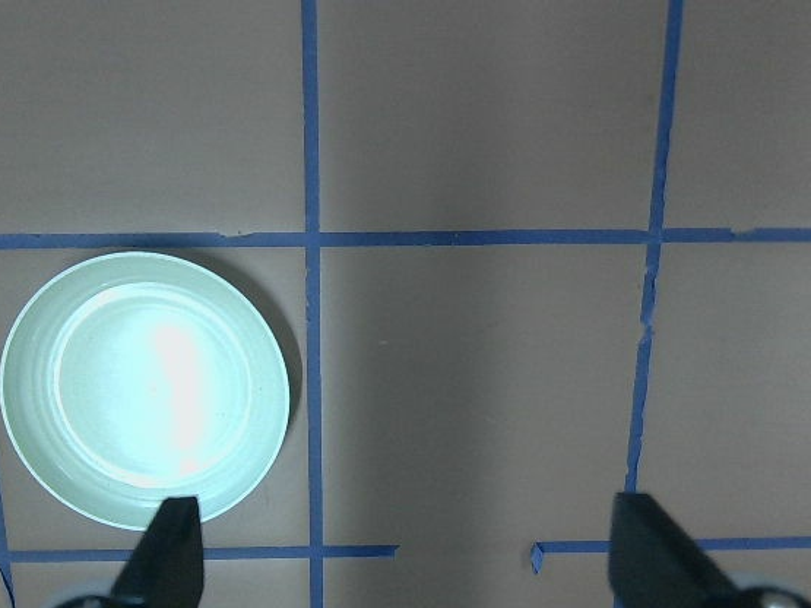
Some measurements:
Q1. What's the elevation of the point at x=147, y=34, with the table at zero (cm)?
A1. 0.0

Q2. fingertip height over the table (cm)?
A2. 33.3

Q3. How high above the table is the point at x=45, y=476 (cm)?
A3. 2.1

